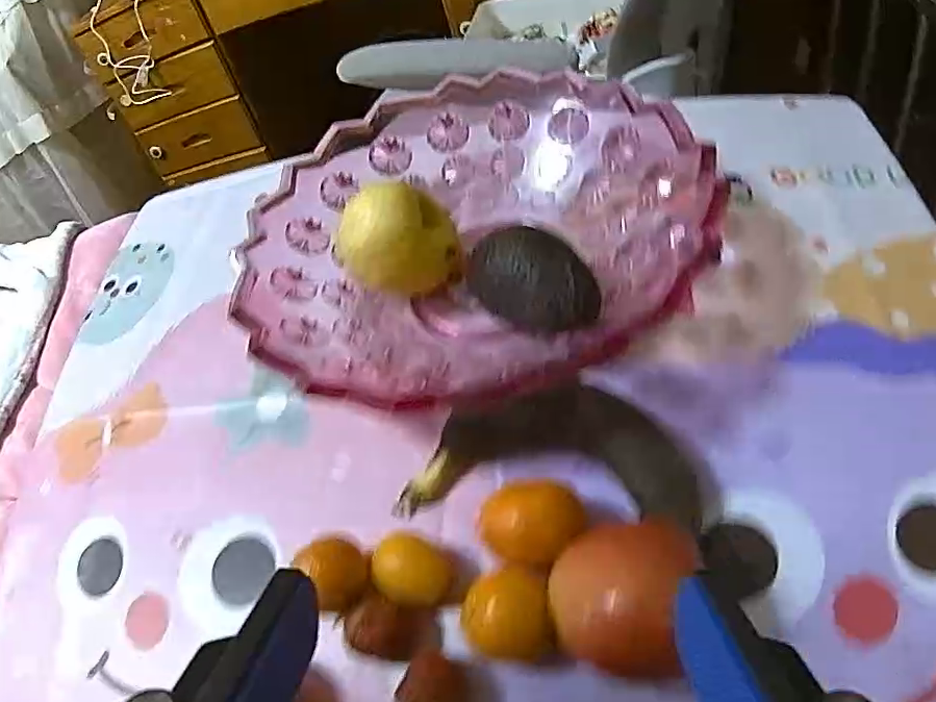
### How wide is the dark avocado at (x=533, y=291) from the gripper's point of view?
5.2 cm.

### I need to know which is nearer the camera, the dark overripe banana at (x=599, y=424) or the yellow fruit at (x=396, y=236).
The dark overripe banana.

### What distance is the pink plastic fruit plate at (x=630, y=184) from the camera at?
36.3 cm.

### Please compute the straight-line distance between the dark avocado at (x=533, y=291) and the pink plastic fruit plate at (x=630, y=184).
11.4 cm.

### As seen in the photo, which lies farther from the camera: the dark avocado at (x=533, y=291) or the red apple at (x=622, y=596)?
The dark avocado.

